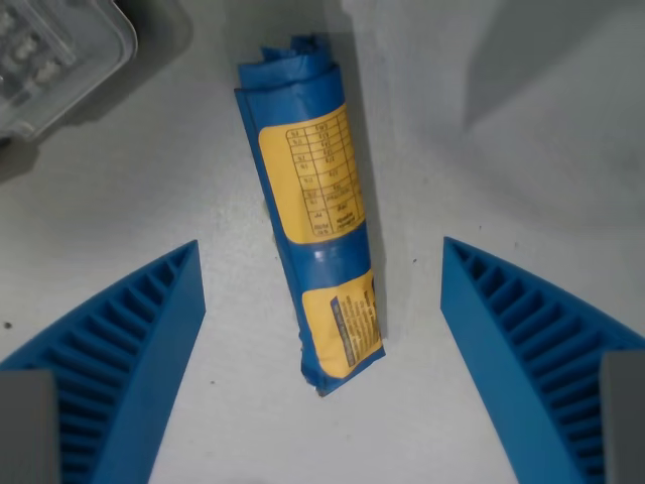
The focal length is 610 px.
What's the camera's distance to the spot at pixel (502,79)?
About 0.242 meters from the camera.
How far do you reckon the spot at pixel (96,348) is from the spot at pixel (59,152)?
0.168 meters
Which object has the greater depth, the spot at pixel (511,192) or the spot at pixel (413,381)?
That would be the spot at pixel (413,381).
